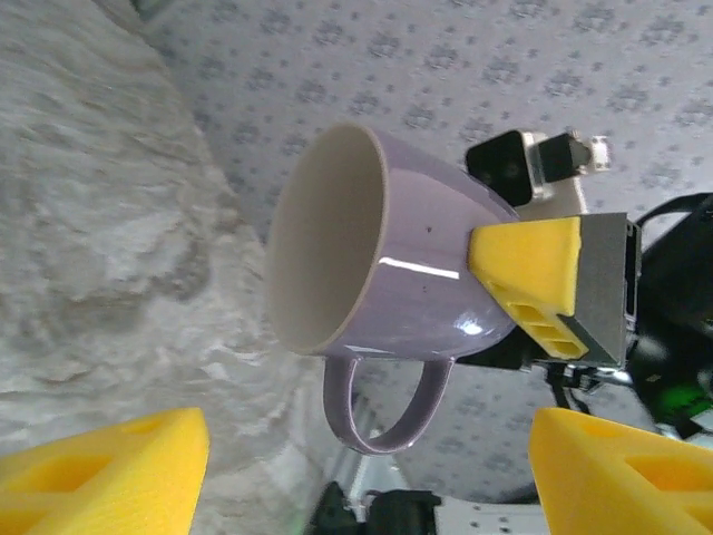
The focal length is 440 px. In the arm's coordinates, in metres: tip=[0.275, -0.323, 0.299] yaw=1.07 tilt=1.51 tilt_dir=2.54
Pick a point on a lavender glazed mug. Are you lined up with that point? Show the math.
Lavender glazed mug: at (335, 290)
Going straight down, the gripper lands: left of the picture
Gap right in the picture: about 0.021 m
Gap up in the picture: about 0.098 m
Picture right, in the arm's axes = (cos(yaw), sin(yaw)) = (cos(1.07), sin(1.07)) = (0.480, 0.877)
Picture up, in the arm's axes = (-sin(yaw), cos(yaw)) = (-0.877, 0.480)
Move = gap right * picture right + gap up * picture up = 0.021 * (0.480, 0.877) + 0.098 * (-0.877, 0.480) = (-0.076, 0.065) m
Target = tip + move = (0.275, -0.323) + (-0.076, 0.065) = (0.199, -0.258) m
Distance to move = sqrt((-0.076)^2 + 0.065^2) = 0.100 m
Lined up (within 0.02 m)? 0.100 >= 0.02, so no
